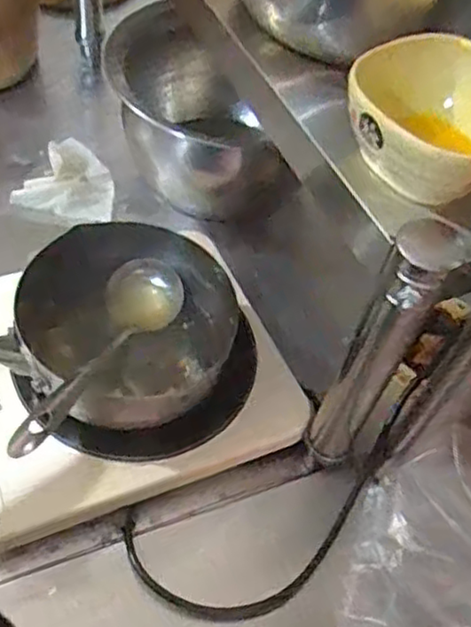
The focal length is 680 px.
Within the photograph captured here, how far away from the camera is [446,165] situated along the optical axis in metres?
0.388

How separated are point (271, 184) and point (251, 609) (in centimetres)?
43.9

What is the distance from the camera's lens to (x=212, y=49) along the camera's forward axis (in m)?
0.802

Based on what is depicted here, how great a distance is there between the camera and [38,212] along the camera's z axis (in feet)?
2.407

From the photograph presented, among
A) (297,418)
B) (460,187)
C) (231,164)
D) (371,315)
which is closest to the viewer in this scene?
(460,187)

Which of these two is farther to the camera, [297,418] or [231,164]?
[231,164]

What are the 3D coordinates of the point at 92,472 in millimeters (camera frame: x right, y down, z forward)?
(-112, 125, 526)

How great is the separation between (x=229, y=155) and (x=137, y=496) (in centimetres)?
34.3

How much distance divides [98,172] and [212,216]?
14.1 centimetres

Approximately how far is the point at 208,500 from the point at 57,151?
446 mm

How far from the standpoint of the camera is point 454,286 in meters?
0.416

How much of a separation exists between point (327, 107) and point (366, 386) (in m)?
0.241

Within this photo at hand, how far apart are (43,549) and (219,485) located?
6.07 inches

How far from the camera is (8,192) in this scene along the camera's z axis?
0.729m

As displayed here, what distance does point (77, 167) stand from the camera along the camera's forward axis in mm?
763

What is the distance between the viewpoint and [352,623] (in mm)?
515

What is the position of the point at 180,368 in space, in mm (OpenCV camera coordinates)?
(-46, 46, 566)

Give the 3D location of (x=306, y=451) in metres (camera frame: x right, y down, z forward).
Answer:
(0.062, 0.123, 0.611)

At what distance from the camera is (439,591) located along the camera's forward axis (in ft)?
1.540

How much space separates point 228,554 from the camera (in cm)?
62.1

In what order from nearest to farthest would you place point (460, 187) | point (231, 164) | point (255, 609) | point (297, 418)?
point (460, 187)
point (255, 609)
point (297, 418)
point (231, 164)

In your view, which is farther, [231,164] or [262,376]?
[231,164]
